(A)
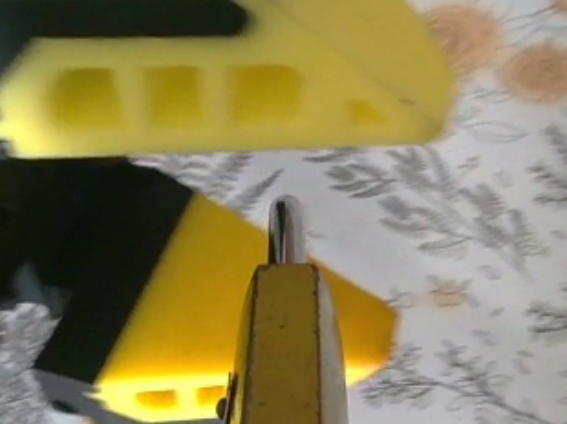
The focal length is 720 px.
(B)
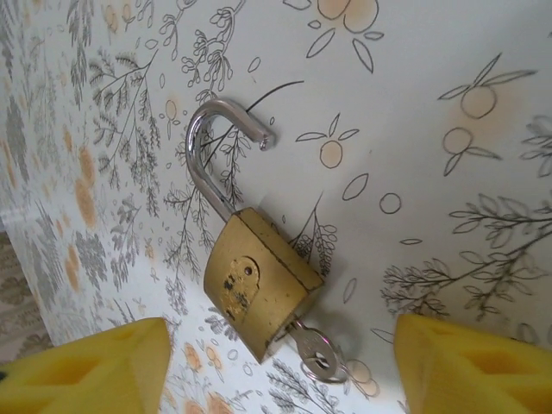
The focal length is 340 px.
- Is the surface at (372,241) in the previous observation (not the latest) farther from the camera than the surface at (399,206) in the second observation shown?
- Yes.
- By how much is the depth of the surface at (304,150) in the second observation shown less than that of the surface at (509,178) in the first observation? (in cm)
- 15.7 cm.
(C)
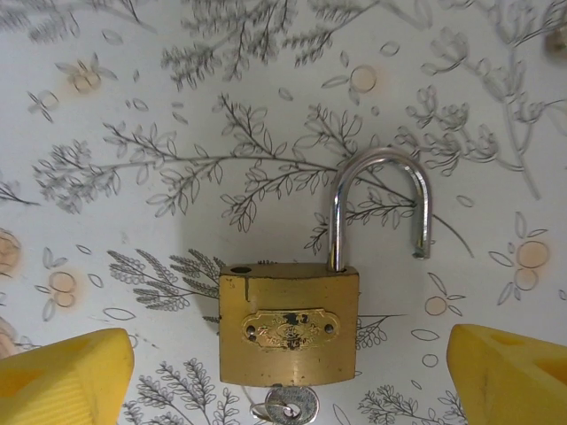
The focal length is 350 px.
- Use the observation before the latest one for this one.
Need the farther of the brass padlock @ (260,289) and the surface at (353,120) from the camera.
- The brass padlock @ (260,289).
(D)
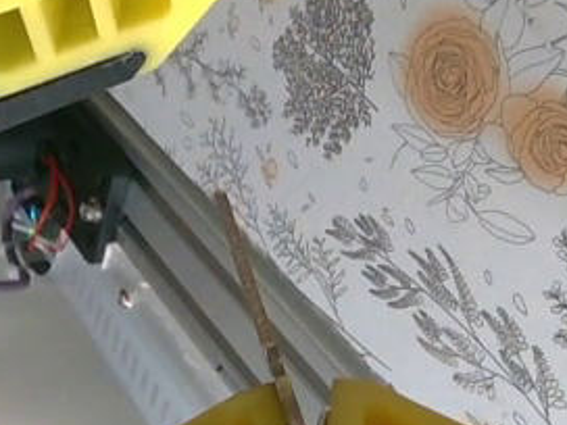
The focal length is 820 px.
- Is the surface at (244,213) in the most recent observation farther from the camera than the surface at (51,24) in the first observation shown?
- Yes.
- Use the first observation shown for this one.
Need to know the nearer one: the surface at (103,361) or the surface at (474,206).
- The surface at (103,361).
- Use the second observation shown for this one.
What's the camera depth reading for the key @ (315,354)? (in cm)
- 11.5 cm.
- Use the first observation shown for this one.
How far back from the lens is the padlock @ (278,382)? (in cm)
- 8.1 cm.
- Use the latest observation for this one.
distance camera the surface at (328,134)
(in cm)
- 30.6 cm.
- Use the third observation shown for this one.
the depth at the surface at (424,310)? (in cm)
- 13.3 cm.
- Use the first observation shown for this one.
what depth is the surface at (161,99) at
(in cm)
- 9.1 cm.
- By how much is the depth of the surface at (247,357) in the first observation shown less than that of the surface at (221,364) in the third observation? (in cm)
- 3.2 cm.
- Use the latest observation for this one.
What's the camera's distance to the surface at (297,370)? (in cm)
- 34.1 cm.
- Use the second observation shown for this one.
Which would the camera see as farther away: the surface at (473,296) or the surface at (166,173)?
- The surface at (166,173).
